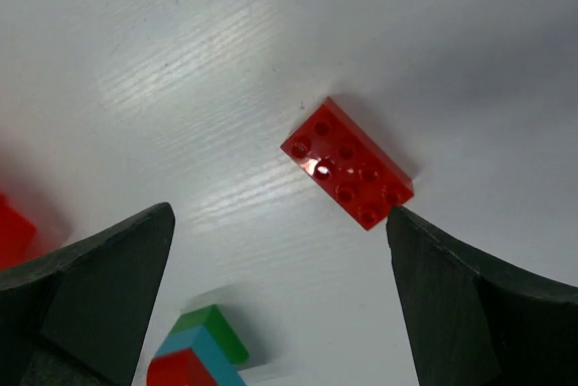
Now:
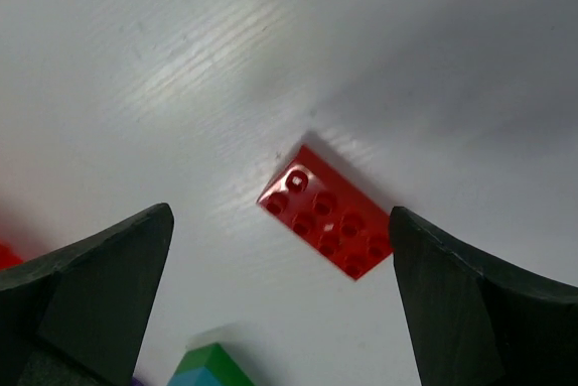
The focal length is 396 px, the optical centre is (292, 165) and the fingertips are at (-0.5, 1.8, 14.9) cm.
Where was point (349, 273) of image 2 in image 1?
[363, 222]
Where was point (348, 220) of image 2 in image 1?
[369, 166]
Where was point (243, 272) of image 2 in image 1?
[251, 228]
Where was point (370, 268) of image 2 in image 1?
[384, 216]
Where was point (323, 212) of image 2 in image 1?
[346, 156]
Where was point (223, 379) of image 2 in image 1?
[219, 341]
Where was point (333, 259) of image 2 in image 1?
[348, 207]
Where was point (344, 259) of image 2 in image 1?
[359, 208]
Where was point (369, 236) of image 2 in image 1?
[386, 183]
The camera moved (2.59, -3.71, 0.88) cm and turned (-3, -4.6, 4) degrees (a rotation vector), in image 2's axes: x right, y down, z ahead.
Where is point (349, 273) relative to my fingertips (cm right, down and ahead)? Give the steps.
In image 1: (363, 222)
Lens distortion: small
With the camera's turn undone = (363, 222) rotated by (3, 4.6, -4) degrees = (399, 196)
Parallax in y = 196 - 273 = -77 px
Pixels from centre = 196 - 165 = 31 px
Depth = (focal length · move down - pixels from centre · move ahead) / parallax = (396 · (-3.71) - 31 · 0.88) / (-77) = (-1469.16 - 27.28) / (-77) = -1496.44 / (-77) = 19.4 cm
Right of the camera = (x - centre x) · depth / focal length = (349 - 292) · 19.4 / 396 = 2.8 cm
Down from the camera = (y - centre y) · depth / focal length = (273 - 165) · 19.4 / 396 = 5.3 cm
From the fingertips = (right, down, depth) - fingertips = (2.8, 5.3, 19.4) - (-0.5, 1.8, 14.9) = (3.3, 3.5, 4.5) cm
Between the fingers? no
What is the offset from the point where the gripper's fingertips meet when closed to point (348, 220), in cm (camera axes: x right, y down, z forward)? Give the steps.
In image 1: (369, 166)
Lens distortion: small
With the camera's turn undone = (369, 166) rotated by (3, 4.6, -4) degrees = (402, 138)
Parallax in y = 138 - 220 = -82 px
Pixels from centre = 138 - 165 = -27 px
Depth = (focal length · move down - pixels from centre · move ahead) / parallax = (396 · (-3.71) - (-27) · 0.88) / (-82) = (-1469.16 - (-23.76)) / (-82) = -1445.4 / (-82) = 17.6 cm
Right of the camera = (x - centre x) · depth / focal length = (348 - 292) · 17.6 / 396 = 2.5 cm
Down from the camera = (y - centre y) · depth / focal length = (220 - 165) · 17.6 / 396 = 2.4 cm
From the fingertips = (right, down, depth) - fingertips = (2.5, 2.4, 17.6) - (-0.5, 1.8, 14.9) = (3.0, 0.6, 2.7) cm
Between the fingers? no
